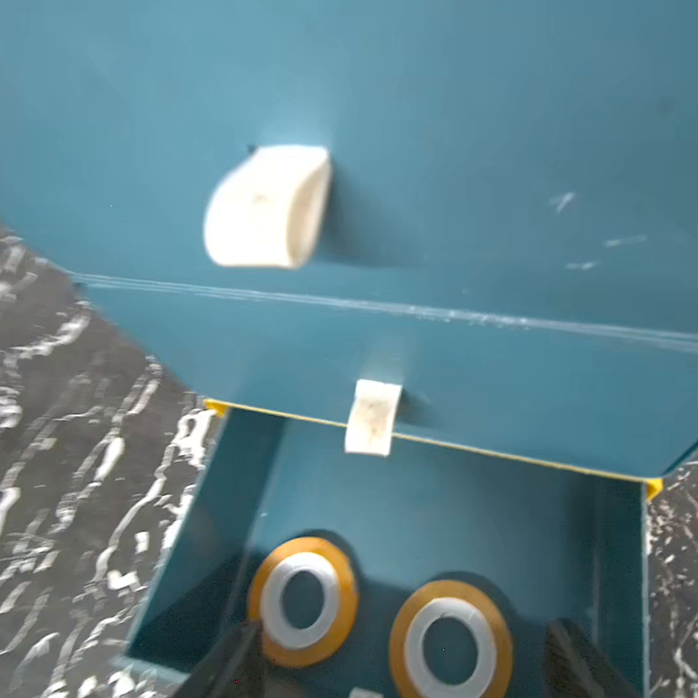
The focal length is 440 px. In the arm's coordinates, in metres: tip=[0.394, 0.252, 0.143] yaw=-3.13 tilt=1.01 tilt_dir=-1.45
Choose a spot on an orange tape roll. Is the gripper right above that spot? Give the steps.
Orange tape roll: pixel (294, 646)
Going straight down, the gripper lands at: (453, 660)
Gap right in the picture: about -0.077 m
Gap up in the picture: about 0.004 m
Picture right, in the arm's axes = (cos(yaw), sin(yaw)) = (cos(-3.13), sin(-3.13)) = (-1.000, -0.012)
Picture up, in the arm's axes = (-sin(yaw), cos(yaw)) = (0.012, -1.000)
Move = gap right * picture right + gap up * picture up = -0.077 * (-1.000, -0.012) + 0.004 * (0.012, -1.000) = (0.077, -0.003) m
New position = tip + move = (0.394, 0.252) + (0.077, -0.003) = (0.471, 0.249) m
Distance to move = sqrt(0.077^2 + (-0.003)^2) = 0.077 m
Lined up (within 0.02 m)? 0.077 >= 0.02, so no
